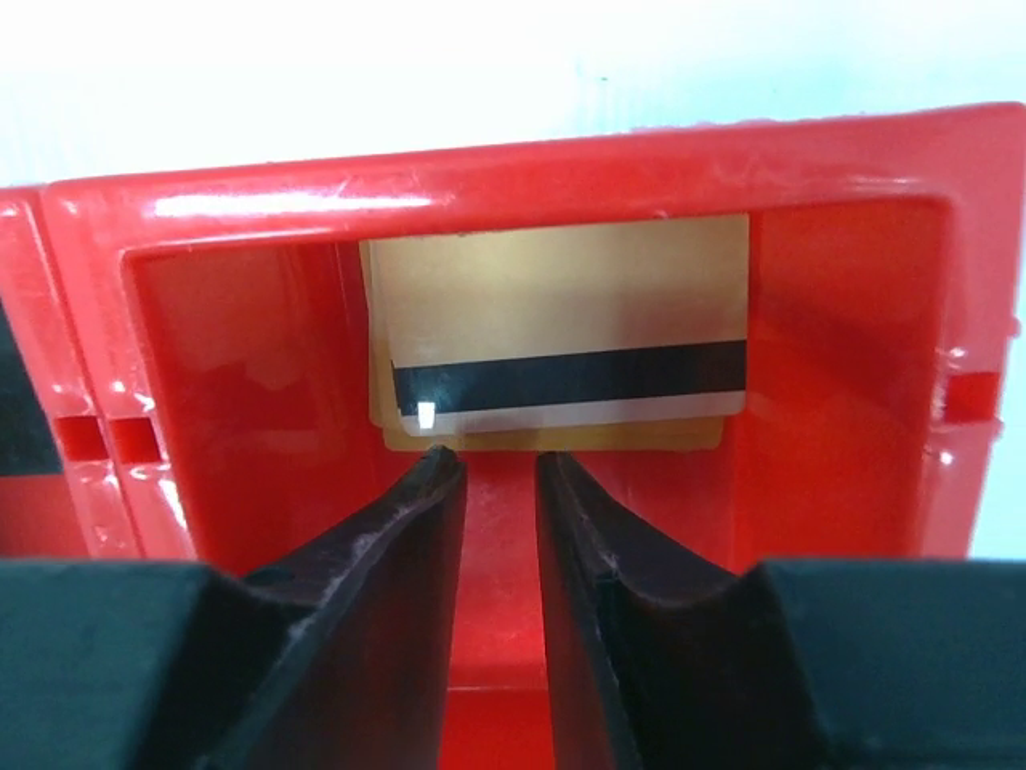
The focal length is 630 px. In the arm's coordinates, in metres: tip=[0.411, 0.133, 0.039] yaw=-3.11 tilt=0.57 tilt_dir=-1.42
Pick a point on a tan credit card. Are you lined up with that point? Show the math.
Tan credit card: pixel (593, 329)
Where the gripper would land: (502, 437)
Offset right in the image ≈ 0.022 m
Offset up in the image ≈ 0.028 m
Image right, in the arm's axes = (cos(yaw), sin(yaw)) = (cos(-3.11), sin(-3.11)) = (-1.000, -0.032)
Image up, in the arm's axes = (-sin(yaw), cos(yaw)) = (0.032, -1.000)
Move = offset right * image right + offset up * image up = 0.022 * (-1.000, -0.032) + 0.028 * (0.032, -1.000) = (-0.021, -0.029) m
Target = tip + move = (0.411, 0.133) + (-0.021, -0.029) = (0.390, 0.104) m
Length of the move = sqrt((-0.021)^2 + (-0.029)^2) = 0.036 m
Lined up (within 0.02 m)? 0.036 >= 0.02, so no
